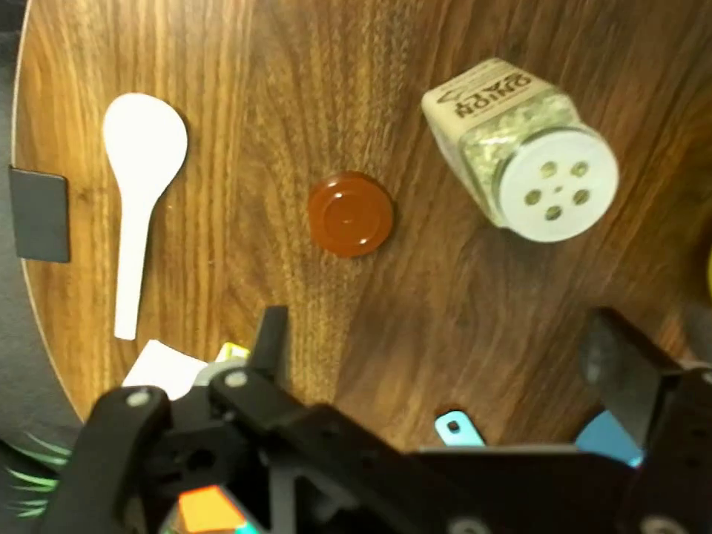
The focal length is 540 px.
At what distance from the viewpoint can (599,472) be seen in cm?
9.2

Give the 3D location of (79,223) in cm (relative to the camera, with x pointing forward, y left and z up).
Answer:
(28.1, 14.6, 2.3)

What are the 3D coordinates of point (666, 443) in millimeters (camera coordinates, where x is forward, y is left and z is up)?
(91, -50, -29)

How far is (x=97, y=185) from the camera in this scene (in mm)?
272

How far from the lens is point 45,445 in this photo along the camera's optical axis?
1.17m

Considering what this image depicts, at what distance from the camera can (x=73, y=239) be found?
28.5 centimetres

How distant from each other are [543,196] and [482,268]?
140mm

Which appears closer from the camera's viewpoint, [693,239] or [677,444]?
[677,444]

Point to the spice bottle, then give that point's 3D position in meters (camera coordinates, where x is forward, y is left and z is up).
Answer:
(483,122), at (0.203, -0.047, 0.053)

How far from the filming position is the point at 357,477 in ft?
0.26

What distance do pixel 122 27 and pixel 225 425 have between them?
205 mm

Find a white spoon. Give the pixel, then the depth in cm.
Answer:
(142, 162), 26.1 cm

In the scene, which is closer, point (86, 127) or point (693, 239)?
point (86, 127)

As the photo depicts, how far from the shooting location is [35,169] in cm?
26.5

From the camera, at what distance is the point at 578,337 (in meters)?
0.36

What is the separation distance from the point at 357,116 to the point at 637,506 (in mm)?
225

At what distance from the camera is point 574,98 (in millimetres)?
277

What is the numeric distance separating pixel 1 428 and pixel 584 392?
1.22 meters

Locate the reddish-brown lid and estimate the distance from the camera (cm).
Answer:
(351,215), 28.1 cm
